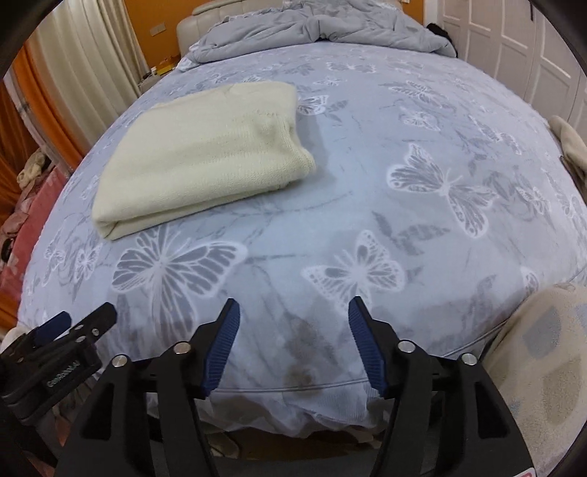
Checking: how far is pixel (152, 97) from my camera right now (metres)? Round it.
It's about 0.59 m away.

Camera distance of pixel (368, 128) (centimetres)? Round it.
Roughly 26 cm.

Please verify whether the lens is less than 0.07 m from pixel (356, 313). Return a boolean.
false

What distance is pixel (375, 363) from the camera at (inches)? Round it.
3 in.

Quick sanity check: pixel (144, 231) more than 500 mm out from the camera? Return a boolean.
false

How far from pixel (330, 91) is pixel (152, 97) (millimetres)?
Looks like 699 mm.

